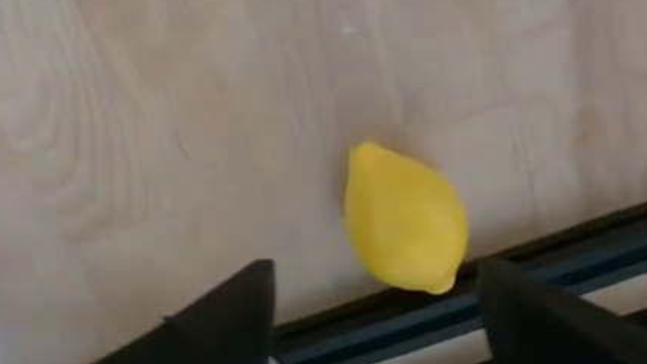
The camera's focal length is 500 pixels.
- If a cursor that belongs on the small round yellow fruit seen at [406, 216] sat on the black frame rail seen at [571, 276] instead, which way would it be off, left or right?
- Right
- If the photo were rotated 360 degrees, which side would the black frame rail seen at [571, 276] end up on, left or right?
- Right
